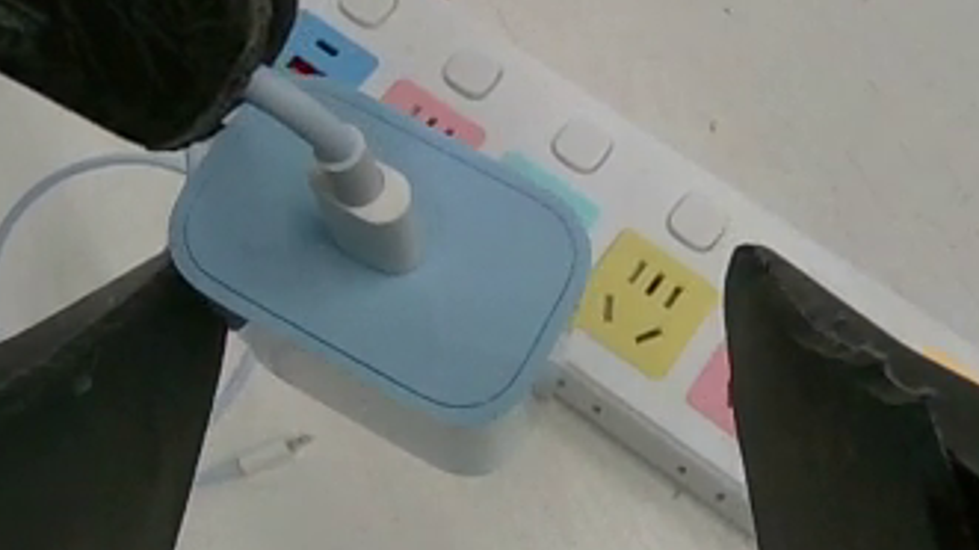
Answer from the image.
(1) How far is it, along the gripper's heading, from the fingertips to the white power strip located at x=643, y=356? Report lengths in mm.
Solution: 79 mm.
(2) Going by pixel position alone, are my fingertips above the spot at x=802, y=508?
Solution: Yes.
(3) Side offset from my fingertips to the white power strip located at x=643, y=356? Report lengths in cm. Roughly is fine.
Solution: I'd say 4 cm right.
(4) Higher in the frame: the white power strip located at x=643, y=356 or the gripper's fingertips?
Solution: The gripper's fingertips are higher in the frame.
